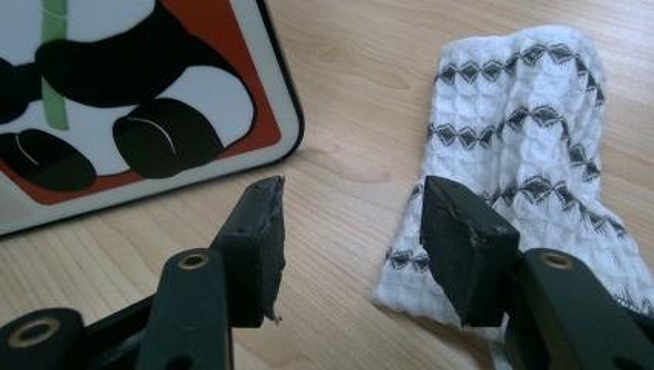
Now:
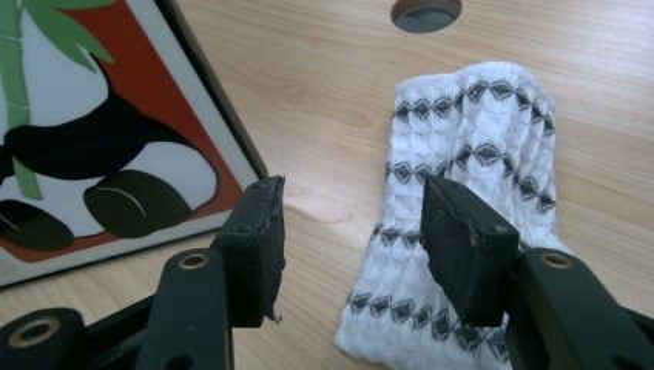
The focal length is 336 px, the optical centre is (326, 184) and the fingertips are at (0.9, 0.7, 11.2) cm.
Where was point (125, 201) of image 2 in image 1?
[156, 135]
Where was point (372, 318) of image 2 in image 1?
[416, 273]
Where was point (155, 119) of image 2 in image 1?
[199, 39]
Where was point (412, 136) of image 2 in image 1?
[457, 98]
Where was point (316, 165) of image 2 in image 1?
[351, 124]
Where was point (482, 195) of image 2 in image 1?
[540, 155]
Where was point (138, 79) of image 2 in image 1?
out of view
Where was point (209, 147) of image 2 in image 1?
[251, 75]
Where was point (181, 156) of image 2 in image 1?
[221, 84]
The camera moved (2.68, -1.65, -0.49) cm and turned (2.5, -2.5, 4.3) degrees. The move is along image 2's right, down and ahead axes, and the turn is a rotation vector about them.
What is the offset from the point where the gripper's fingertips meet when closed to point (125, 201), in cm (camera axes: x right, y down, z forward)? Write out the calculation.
In image 1: (156, 135)
Lens distortion: small
Without the rotation = (156, 135) rotated by (-2.5, 2.5, -4.3) degrees = (172, 163)
Disparity in x = 172 - 125 = 47 px
Pixels from centre = 172 - 326 = -154 px
Depth = (focal length · move right - pixels from centre · move ahead) / disparity = (336 · 2.68 - (-154) · (-0.49)) / 47 = (900.48 - 75.46) / 47 = 825.02 / 47 = 17.6 cm
Right of the camera = (x - centre x) · depth / focal length = (125 - 326) · 17.6 / 336 = -10.5 cm
Down from the camera = (y - centre y) · depth / focal length = (201 - 184) · 17.6 / 336 = 0.9 cm
Offset = (right, down, depth) - fingertips = (-10.5, 0.9, 17.6) - (0.9, 0.7, 11.2) = (-11.4, 0.2, 6.4) cm
Between the fingers? no
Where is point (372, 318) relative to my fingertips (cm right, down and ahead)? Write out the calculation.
In image 1: (416, 273)
Lens distortion: small
Without the rotation = (416, 273) rotated by (-2.5, 2.5, -4.3) degrees = (440, 282)
Disparity in x = 440 - 372 = 68 px
Pixels from centre = 440 - 326 = 114 px
Depth = (focal length · move right - pixels from centre · move ahead) / disparity = (336 · 2.68 - 114 · (-0.49)) / 68 = (900.48 - (-55.86)) / 68 = 956.34 / 68 = 14.1 cm
Right of the camera = (x - centre x) · depth / focal length = (372 - 326) · 14.1 / 336 = 1.9 cm
Down from the camera = (y - centre y) · depth / focal length = (318 - 184) · 14.1 / 336 = 5.6 cm
Offset = (right, down, depth) - fingertips = (1.9, 5.6, 14.1) - (0.9, 0.7, 11.2) = (1.0, 4.9, 2.9) cm
Between the fingers? no
